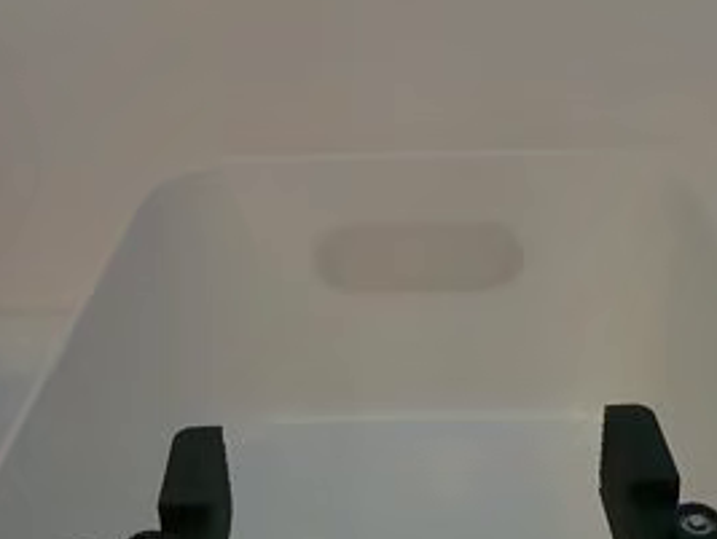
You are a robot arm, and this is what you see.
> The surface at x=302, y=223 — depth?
16.0 inches
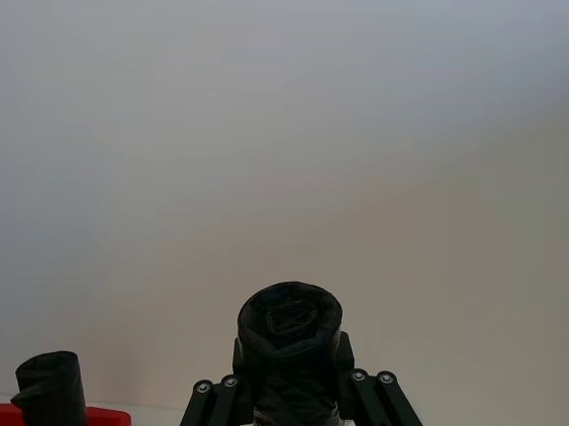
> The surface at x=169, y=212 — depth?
18.0 inches
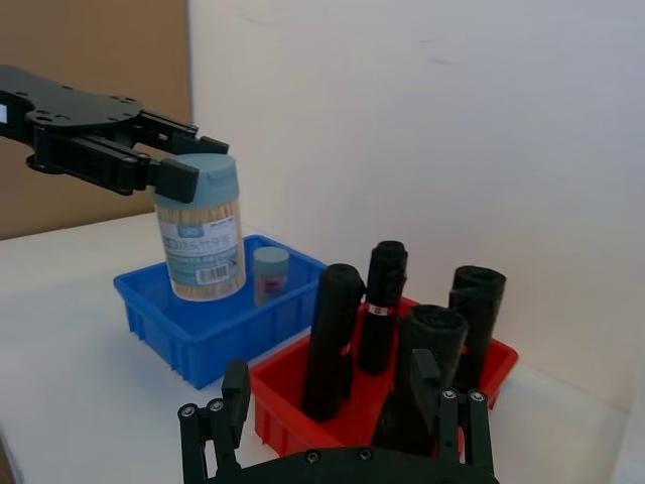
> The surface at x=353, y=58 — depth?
22.8 inches
